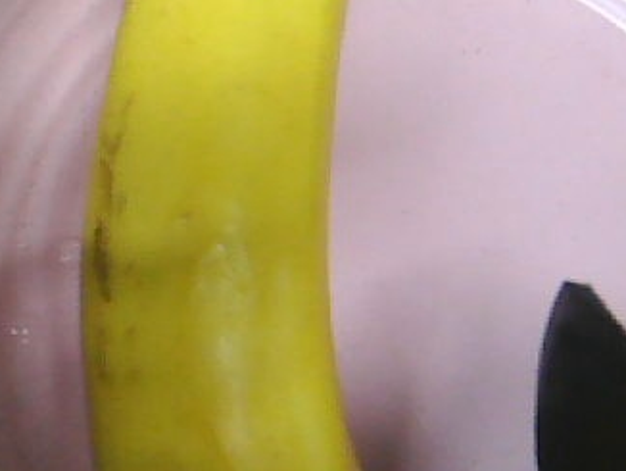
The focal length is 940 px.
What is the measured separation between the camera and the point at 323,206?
139 millimetres

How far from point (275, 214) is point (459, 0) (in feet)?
0.287

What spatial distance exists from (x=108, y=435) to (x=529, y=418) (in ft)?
0.296

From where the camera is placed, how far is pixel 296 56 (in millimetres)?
135

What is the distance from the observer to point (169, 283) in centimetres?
12.2

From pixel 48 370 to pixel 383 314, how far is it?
63mm

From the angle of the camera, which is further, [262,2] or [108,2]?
[108,2]

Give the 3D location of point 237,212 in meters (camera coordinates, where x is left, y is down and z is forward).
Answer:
(0.010, -0.003, 0.125)

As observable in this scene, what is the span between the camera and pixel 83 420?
6.17 inches

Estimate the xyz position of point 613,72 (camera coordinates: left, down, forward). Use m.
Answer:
(-0.063, -0.034, 0.200)

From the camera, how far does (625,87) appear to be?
7.85 inches

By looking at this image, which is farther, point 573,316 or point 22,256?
point 22,256

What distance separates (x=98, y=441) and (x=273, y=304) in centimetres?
2.9

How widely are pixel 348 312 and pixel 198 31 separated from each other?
0.226ft

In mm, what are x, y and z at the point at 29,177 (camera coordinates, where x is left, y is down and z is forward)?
(47, -10, 154)

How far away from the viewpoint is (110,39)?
0.160m

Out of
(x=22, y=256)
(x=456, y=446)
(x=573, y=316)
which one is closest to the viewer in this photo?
(x=573, y=316)

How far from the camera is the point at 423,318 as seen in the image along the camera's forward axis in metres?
0.183

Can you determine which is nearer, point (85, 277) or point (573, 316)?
point (573, 316)

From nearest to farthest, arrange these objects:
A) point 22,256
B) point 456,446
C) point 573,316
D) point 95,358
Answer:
point 573,316 < point 95,358 < point 22,256 < point 456,446

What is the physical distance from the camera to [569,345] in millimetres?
106

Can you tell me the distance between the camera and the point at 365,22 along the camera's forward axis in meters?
0.189

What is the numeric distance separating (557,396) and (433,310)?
0.075 metres
